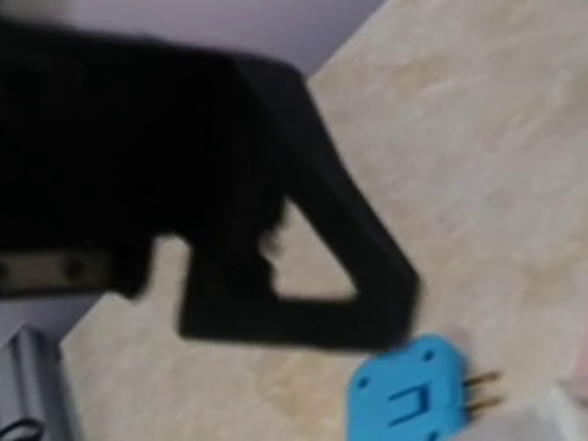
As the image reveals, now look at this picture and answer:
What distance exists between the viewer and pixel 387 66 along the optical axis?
60.5cm

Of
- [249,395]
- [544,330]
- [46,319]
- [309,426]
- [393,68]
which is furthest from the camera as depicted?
[46,319]

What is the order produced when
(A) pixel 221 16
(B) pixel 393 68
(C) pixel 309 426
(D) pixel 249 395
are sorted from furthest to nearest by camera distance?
(A) pixel 221 16
(B) pixel 393 68
(D) pixel 249 395
(C) pixel 309 426

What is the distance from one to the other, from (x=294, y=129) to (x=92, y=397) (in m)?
0.461

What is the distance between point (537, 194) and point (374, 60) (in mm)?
200

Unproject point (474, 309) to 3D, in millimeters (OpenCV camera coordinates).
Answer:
(82, 41, 441)

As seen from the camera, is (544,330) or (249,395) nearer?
(544,330)

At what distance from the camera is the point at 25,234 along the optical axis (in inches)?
8.42

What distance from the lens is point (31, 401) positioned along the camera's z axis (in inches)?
26.10

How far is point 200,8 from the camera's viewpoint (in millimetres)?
651

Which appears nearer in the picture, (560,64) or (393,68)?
(560,64)

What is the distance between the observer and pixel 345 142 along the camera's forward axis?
590 mm

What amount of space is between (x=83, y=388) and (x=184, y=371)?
0.337ft

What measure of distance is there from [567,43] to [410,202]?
0.392 feet

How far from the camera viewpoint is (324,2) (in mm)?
678

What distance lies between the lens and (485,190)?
0.481m

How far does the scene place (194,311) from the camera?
229 millimetres

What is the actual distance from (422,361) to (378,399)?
0.027 m

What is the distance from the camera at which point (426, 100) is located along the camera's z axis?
0.557m

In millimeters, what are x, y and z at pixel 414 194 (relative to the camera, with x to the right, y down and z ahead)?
(64, -14, 517)

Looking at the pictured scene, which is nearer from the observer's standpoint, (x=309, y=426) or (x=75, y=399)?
(x=309, y=426)

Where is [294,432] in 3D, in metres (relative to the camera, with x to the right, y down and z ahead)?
(-0.001, 0.104, 0.479)

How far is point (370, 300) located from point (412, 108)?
15.49 inches
